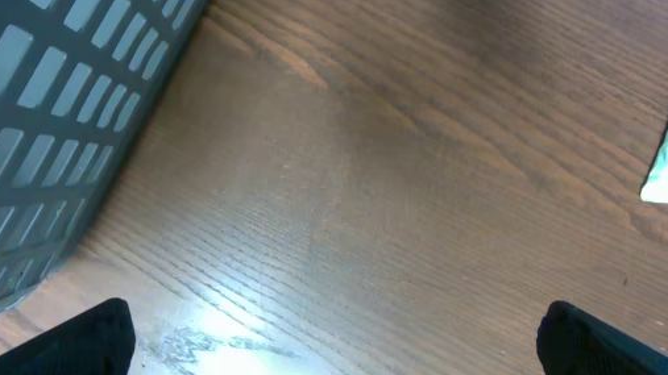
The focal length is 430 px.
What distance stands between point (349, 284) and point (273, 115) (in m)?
0.136

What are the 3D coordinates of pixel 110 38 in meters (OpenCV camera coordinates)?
(-0.106, -0.070, 0.198)

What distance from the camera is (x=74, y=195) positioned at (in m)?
0.250

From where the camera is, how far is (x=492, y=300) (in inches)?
12.28

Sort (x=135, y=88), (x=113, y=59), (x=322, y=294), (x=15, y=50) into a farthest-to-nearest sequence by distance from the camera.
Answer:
(x=322, y=294) > (x=135, y=88) > (x=113, y=59) > (x=15, y=50)

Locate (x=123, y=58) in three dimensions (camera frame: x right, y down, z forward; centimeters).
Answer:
(-11.1, -6.8, 22.1)

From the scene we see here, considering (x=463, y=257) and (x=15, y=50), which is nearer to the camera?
(x=15, y=50)

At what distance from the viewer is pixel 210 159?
0.312 meters

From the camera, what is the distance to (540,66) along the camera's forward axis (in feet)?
1.036

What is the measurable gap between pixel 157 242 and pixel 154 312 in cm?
5.0

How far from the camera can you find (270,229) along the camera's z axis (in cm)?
31.2

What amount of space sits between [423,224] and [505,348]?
0.351 ft

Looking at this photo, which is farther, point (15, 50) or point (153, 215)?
point (153, 215)

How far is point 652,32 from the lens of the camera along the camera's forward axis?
317 mm

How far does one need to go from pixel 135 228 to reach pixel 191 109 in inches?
3.77

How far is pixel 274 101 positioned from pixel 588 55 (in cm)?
23.8

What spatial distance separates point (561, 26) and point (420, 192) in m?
0.165

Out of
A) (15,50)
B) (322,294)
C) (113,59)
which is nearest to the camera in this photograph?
(15,50)

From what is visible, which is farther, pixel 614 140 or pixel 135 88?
pixel 614 140

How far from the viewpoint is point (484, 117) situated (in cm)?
31.5

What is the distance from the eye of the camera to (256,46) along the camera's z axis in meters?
0.314

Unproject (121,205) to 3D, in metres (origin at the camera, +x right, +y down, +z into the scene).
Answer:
(-0.155, 0.013, 0.311)

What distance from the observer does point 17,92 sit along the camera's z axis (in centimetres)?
15.8
